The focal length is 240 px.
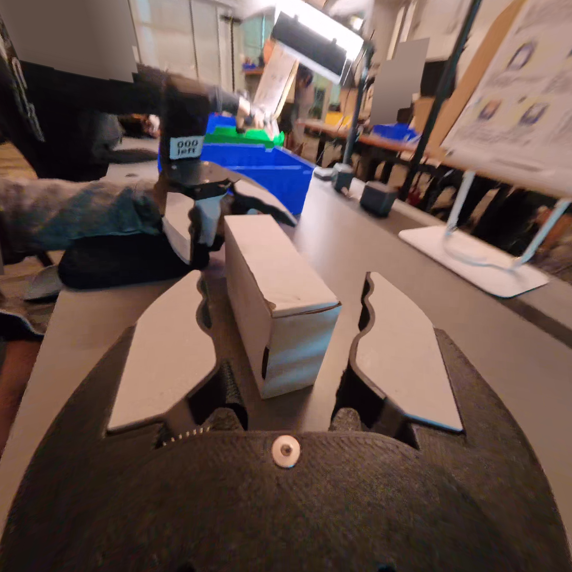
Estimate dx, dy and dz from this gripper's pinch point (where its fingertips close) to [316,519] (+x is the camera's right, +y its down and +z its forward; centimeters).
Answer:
(0.5, 4.8, -10.3)

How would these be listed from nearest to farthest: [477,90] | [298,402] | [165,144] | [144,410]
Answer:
[144,410]
[298,402]
[165,144]
[477,90]

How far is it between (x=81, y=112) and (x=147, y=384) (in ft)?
3.22

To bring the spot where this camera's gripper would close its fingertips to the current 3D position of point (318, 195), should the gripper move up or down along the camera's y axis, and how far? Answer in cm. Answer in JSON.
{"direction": "up", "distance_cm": 24.6}

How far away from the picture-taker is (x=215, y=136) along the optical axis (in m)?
0.78

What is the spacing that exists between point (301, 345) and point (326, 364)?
0.272 ft

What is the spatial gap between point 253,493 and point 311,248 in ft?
1.34

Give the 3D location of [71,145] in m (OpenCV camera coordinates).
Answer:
(-0.642, -0.419, 0.718)

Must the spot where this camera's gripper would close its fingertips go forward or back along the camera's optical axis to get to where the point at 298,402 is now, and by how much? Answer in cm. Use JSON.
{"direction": "forward", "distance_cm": 7.1}

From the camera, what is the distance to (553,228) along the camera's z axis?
191.2cm

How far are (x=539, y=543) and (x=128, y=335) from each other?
4.35 inches

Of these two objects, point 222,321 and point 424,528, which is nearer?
point 424,528

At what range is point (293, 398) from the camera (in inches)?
8.60

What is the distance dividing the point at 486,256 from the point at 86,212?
2.178 ft

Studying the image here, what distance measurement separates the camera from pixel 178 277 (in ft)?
1.10

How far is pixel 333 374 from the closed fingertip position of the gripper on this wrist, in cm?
14.5

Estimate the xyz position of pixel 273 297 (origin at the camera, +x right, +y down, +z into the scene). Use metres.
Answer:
(-0.009, 0.008, 0.163)

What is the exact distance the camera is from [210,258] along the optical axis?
37.7 cm

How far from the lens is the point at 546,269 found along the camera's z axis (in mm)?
1966

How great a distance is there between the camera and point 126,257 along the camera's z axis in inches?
12.67

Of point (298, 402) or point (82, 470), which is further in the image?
point (298, 402)

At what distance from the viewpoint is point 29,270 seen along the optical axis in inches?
41.87

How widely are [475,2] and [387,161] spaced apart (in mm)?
977

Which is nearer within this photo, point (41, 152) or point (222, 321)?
point (222, 321)

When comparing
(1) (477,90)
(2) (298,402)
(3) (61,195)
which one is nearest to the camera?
(2) (298,402)

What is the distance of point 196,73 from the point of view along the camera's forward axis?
4.80 meters

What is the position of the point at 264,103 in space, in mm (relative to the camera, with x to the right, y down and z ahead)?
(-97, -833, 1097)
